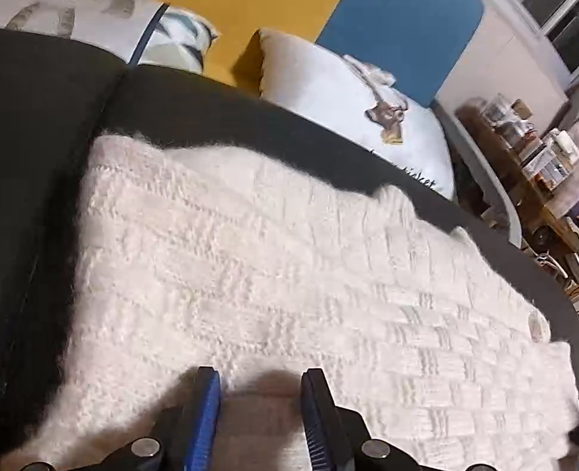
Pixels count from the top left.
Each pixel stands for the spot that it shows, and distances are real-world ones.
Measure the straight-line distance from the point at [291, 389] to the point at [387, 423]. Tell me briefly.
About 0.048 meters apart.
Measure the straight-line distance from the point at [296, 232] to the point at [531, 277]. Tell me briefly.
About 0.473 meters apart.
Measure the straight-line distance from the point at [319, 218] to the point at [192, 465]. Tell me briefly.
About 0.164 meters apart.
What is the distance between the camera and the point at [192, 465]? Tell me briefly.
Somewhere near 0.069 meters.
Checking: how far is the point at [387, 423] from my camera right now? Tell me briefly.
0.136 meters from the camera.
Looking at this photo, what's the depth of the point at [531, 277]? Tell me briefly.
Looks like 0.477 meters.
